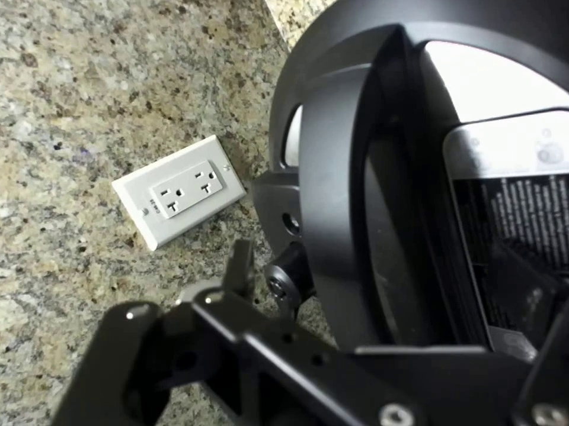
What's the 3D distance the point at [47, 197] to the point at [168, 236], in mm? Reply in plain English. My estimate is 104 mm.
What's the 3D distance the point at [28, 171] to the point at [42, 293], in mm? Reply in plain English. My estimate is 100 mm.
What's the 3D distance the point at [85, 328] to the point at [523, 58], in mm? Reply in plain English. My estimate is 364 mm.
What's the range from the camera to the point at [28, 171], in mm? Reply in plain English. Roughly 360 mm.
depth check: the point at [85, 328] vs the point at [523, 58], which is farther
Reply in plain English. The point at [85, 328] lies farther out.
